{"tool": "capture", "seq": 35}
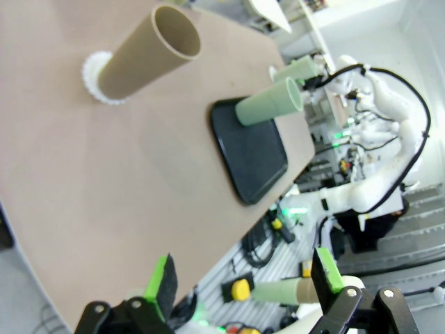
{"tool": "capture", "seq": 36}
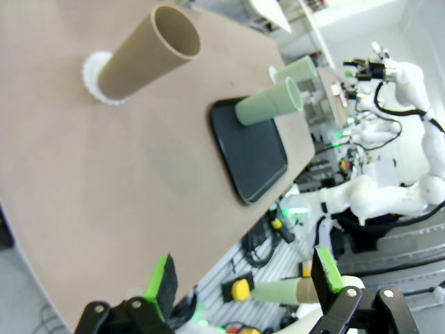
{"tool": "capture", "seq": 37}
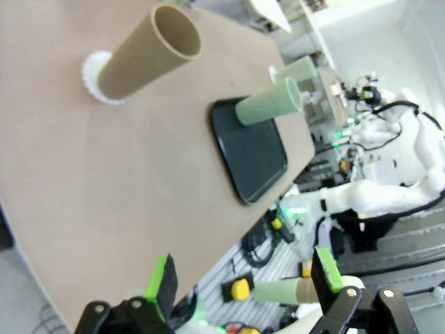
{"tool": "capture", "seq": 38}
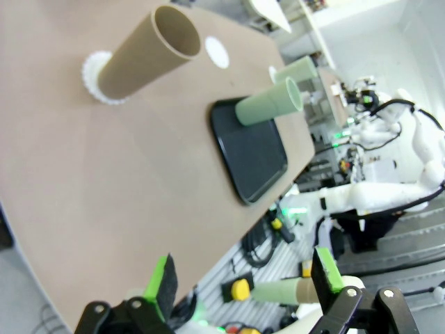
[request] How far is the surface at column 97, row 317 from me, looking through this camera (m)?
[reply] around 0.08m
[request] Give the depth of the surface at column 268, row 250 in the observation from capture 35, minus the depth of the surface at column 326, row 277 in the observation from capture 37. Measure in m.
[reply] 0.80m
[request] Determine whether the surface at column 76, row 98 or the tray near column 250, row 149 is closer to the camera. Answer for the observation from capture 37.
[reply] the surface at column 76, row 98
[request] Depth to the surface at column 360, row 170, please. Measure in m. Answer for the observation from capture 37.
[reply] around 3.11m
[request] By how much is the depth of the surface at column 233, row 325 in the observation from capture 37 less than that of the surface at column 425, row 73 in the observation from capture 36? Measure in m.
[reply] 2.01m
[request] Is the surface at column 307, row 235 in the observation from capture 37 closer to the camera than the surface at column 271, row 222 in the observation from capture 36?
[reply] no
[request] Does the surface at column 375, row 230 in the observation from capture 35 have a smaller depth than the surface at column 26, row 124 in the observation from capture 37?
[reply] no
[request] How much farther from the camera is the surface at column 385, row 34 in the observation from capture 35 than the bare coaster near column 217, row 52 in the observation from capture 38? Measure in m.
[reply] 2.27m
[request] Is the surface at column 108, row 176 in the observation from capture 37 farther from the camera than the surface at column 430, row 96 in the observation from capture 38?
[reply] no
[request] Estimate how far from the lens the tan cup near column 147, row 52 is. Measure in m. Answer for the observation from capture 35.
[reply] around 0.27m
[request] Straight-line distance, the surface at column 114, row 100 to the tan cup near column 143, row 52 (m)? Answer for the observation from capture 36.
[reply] around 0.15m
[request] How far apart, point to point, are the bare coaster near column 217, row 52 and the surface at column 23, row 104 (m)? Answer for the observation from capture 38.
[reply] around 0.54m
